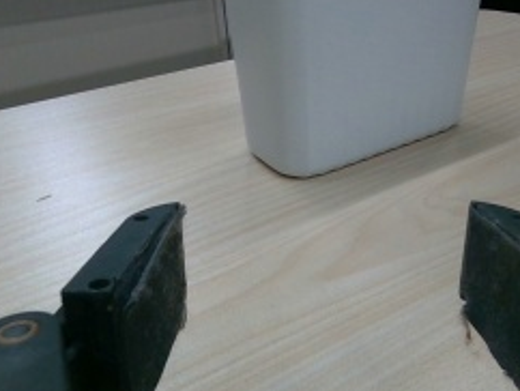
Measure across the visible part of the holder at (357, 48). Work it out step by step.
True size ≈ 14.1 cm
Edges: (237, 68), (471, 47)
Size in pixels = √((471 − 237)² + (68 − 47)²) = 235 px
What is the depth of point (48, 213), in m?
0.25
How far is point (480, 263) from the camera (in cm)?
9.5
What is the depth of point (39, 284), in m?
0.20
